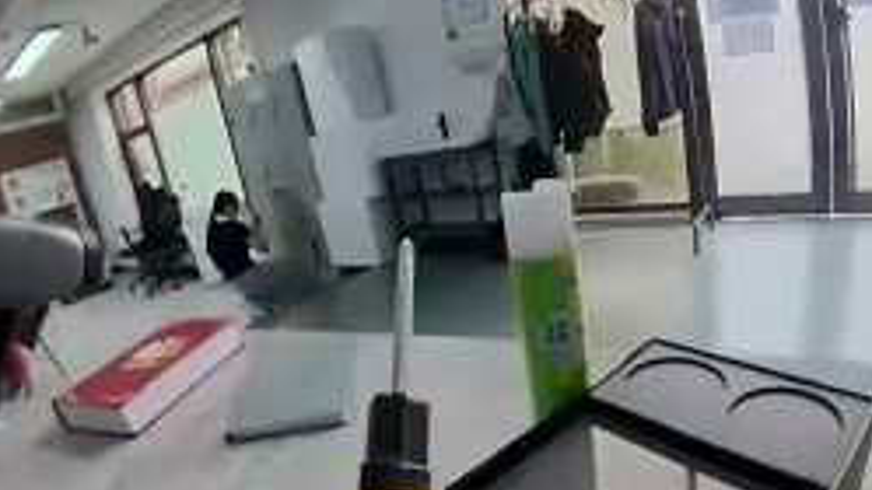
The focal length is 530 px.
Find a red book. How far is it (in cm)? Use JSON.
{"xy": [148, 379], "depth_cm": 69.6}
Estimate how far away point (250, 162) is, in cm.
433.1
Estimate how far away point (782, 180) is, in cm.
276.8
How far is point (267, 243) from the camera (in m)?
4.517
